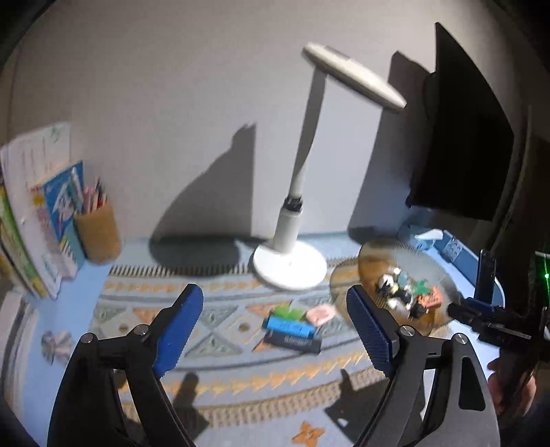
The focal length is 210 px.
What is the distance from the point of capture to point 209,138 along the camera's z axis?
362 millimetres

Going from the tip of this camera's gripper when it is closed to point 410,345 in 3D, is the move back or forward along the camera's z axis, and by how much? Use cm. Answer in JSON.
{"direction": "back", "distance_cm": 7.3}

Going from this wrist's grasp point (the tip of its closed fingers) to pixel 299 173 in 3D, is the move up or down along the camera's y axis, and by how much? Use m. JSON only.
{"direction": "up", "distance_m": 0.136}

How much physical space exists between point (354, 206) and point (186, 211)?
16.43 inches

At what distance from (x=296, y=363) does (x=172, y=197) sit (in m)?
0.384

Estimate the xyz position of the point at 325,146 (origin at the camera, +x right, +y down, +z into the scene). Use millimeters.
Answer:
(114, -180, 425)

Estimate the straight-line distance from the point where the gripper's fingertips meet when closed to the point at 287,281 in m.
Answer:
0.263

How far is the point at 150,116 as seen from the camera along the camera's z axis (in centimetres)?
30.6

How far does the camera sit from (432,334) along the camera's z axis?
301 millimetres

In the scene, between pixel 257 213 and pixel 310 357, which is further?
pixel 257 213

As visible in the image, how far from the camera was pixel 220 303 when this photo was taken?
1.105 feet

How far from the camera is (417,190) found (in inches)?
16.56

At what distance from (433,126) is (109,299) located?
0.754 metres

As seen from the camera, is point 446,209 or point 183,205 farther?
point 446,209

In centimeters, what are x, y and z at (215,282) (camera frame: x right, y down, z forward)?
(-10.5, 9.8, 37.4)

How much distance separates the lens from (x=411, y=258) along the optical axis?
0.460 meters

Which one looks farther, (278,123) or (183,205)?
(183,205)

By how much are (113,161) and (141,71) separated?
0.190m

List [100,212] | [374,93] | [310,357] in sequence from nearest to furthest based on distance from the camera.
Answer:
[374,93], [310,357], [100,212]

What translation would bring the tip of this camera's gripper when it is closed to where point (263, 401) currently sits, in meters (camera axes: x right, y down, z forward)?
(-0.012, 0.183, 0.073)

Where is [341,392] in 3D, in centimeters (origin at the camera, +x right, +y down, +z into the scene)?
(9.6, 22.7, 21.9)

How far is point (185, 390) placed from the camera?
0.196 meters

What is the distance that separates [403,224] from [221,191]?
1.928 ft

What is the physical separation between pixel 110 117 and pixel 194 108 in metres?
0.178

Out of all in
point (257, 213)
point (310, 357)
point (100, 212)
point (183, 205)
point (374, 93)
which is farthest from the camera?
point (257, 213)

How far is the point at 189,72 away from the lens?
282 mm

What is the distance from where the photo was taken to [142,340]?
0.062m
